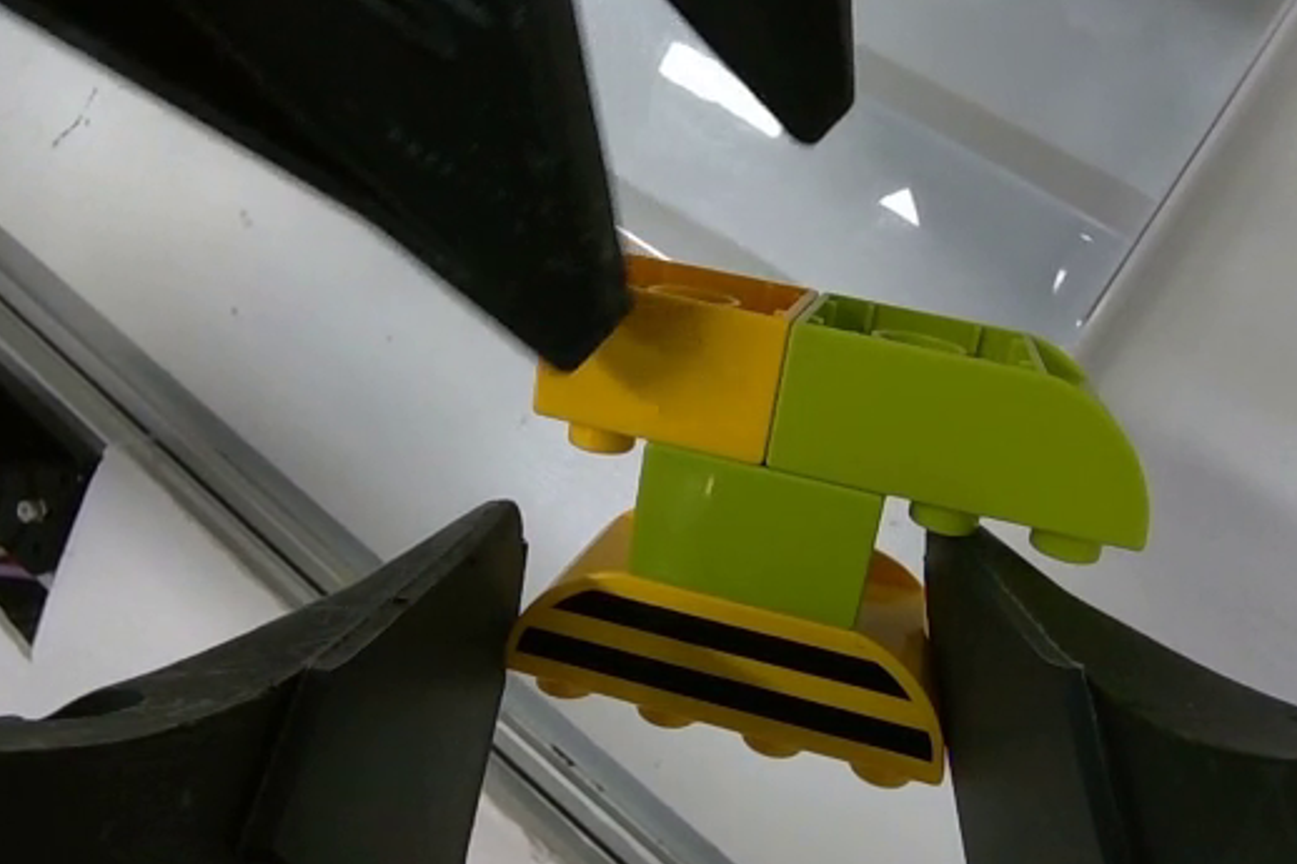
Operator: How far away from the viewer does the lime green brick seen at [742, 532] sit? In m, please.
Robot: 0.124
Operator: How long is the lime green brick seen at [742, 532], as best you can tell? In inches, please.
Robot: 1.2
